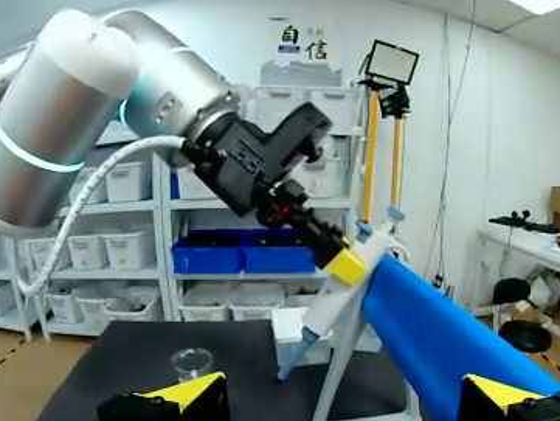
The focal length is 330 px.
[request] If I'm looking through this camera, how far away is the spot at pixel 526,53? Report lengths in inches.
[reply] Around 89.5 in
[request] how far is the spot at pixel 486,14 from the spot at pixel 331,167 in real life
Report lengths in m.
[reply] Around 2.055 m
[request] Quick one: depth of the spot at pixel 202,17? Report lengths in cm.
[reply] Around 223.2 cm
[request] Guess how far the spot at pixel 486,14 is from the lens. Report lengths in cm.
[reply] Around 203.3 cm
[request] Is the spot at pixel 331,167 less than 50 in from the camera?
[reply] No
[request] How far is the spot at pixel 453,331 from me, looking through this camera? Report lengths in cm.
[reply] Around 17.0 cm
